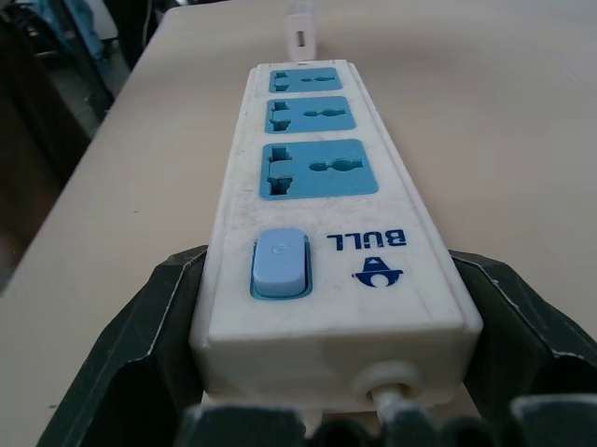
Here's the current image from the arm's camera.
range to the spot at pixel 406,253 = 7.9 cm
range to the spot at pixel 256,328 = 6.7 cm
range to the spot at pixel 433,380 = 7.1 cm
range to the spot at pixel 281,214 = 9.3 cm
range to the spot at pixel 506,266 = 7.4 cm
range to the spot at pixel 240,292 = 7.4 cm
